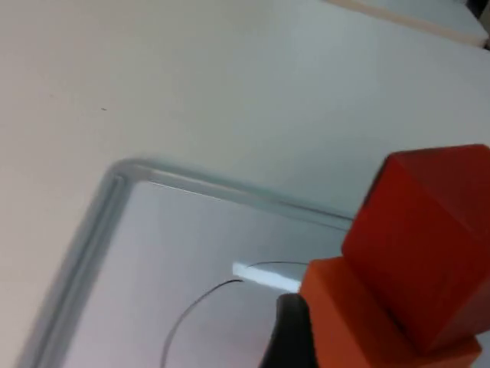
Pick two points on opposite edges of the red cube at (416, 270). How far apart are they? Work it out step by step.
Physical size ~ 7.0 cm
Edges: (416, 150), (416, 346)
Size in pixels = 346 - 150 = 196 px
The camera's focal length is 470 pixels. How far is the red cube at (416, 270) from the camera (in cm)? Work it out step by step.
Depth = focal length * physical size / size in pixels = 470 * 7.0 / 196 = 16.8 cm
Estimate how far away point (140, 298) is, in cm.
23.4
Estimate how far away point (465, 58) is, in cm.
61.4
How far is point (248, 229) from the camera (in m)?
0.288
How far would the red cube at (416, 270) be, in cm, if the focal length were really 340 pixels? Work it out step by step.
Depth = focal length * physical size / size in pixels = 340 * 7.0 / 196 = 12.1 cm
